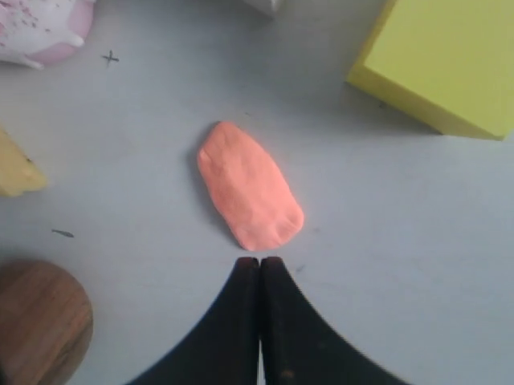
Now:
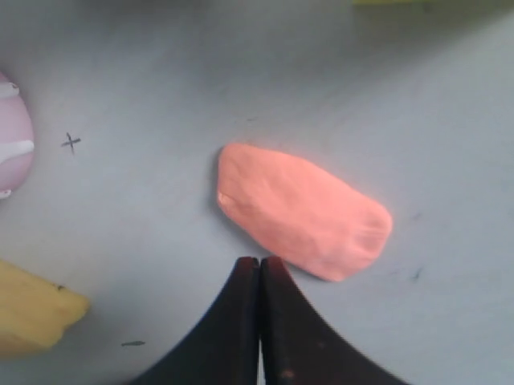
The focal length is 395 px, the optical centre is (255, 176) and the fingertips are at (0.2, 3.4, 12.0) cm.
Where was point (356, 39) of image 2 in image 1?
[336, 103]
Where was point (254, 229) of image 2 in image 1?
[214, 186]
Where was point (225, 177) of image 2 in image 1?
[213, 141]
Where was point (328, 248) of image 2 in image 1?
[257, 222]
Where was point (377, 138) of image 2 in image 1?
[319, 167]
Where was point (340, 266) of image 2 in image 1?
[257, 239]
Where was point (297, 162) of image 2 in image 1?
[265, 156]
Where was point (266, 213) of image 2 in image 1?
[229, 179]
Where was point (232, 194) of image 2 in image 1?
[212, 155]
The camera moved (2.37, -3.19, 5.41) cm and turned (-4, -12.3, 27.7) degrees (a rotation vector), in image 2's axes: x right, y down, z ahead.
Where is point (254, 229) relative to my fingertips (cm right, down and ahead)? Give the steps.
In image 1: (214, 186)
Lens distortion: small
Corrected for the turn = (214, 186) rotated by (4, 12.3, -27.7) degrees = (299, 157)
Shift in y = 157 − 229 = -72 px
Pixels from centre = 157 − 176 = -19 px
Depth = (focal length × move down − pixels from centre × move ahead) ÷ shift = (395 × (-3.19) − (-19) × 5.41) ÷ (-72) = (-1260.05 − (-102.79)) ÷ (-72) = -1157.26 ÷ (-72) = 16.1 cm
Right of the camera = (x − centre x) × depth ÷ focal length = (254 − 255) × 16.1 ÷ 395 = 0.0 cm
Down from the camera = (y − centre y) × depth ÷ focal length = (229 − 176) × 16.1 ÷ 395 = 2.2 cm
From the fingertips = (right, down, depth) − fingertips = (0.0, 2.2, 16.1) − (0.2, 3.4, 12.0) = (-0.2, -1.2, 4.1) cm
Is that point where the fingertips would close? no
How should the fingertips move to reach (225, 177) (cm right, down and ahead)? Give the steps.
In image 1: (213, 141)
Lens distortion: small
Corrected for the turn = (213, 141) rotated by (4, 12.3, -27.7) degrees = (277, 118)
Shift in y = 118 − 177 = -59 px
Pixels from centre = 118 − 176 = -58 px
Depth = (focal length × move down − pixels from centre × move ahead) ÷ shift = (395 × (-3.19) − (-58) × 5.41) ÷ (-59) = (-1260.05 − (-313.78)) ÷ (-59) = -946.27 ÷ (-59) = 16.0 cm
Right of the camera = (x − centre x) × depth ÷ focal length = (225 − 255) × 16.0 ÷ 395 = -1.2 cm
Down from the camera = (y − centre y) × depth ÷ focal length = (177 − 176) × 16.0 ÷ 395 = 0.0 cm
From the fingertips = (right, down, depth) − fingertips = (-1.2, 0.0, 16.0) − (0.2, 3.4, 12.0) = (-1.4, -3.4, 4.0) cm
Is that point where the fingertips would close? no
